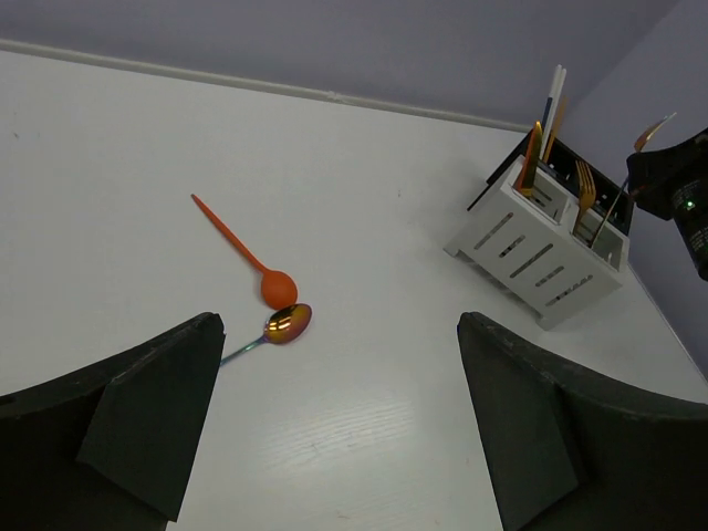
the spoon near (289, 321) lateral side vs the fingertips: left
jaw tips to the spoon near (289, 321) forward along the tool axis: 15.5 cm
